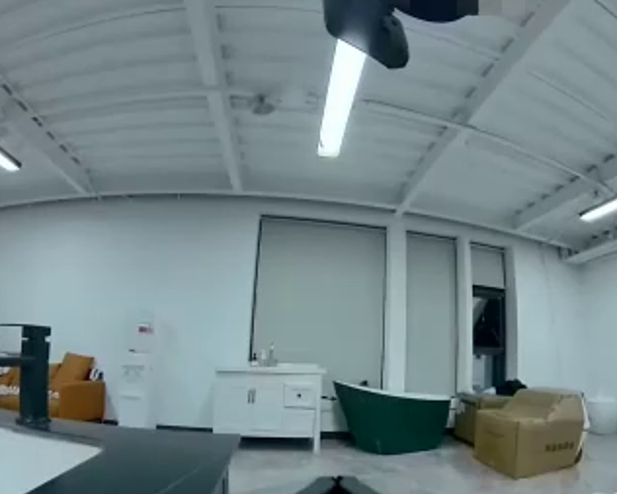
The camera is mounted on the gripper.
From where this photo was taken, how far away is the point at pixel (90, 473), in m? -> The camera is 0.24 meters from the point at pixel (90, 473).
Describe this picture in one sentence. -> A wide view of a white room with a beamed ceiling and strip lights, showing a white cabinet, a dark green bathtub, cardboard boxes, an orange-brown sofa and a dark countertop with a black faucet.
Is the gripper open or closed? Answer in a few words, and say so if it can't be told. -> Can't tell from this view
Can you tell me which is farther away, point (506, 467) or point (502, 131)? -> I'd go with point (502, 131).
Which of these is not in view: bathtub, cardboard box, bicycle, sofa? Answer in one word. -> Bicycle
